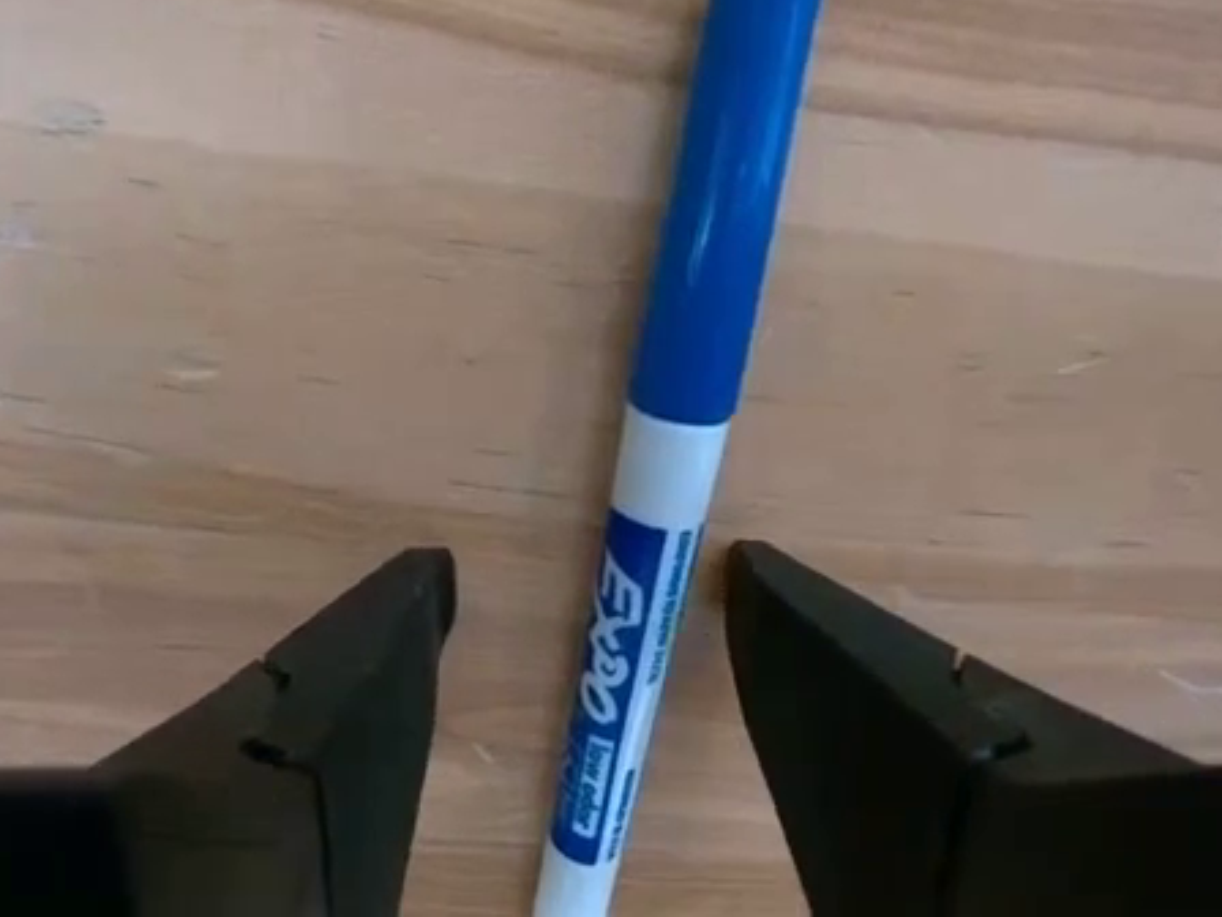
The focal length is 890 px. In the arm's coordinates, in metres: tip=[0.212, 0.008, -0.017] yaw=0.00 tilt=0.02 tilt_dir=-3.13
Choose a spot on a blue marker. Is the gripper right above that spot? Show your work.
Blue marker: pixel (748, 83)
Spot straight below the gripper: (590, 578)
Error right in the image ≈ 0.013 m
Error up in the image ≈ 0.057 m
Image right, in the arm's axes = (cos(yaw), sin(yaw)) = (cos(0.00), sin(0.00)) = (1.000, 0.000)
Image up, in the arm's axes = (-sin(yaw), cos(yaw)) = (0.000, 1.000)
Move = error right × image right + error up × image up = 0.013 × (1.000, 0.000) + 0.057 × (0.000, 1.000) = (0.013, 0.057) m
New position = tip + move = (0.212, 0.008) + (0.013, 0.057) = (0.225, 0.065) m
Distance to move = √(0.013² + 0.057²) = 0.058 m
Lined up (within 0.02 m)? 0.058 ≥ 0.02, so no
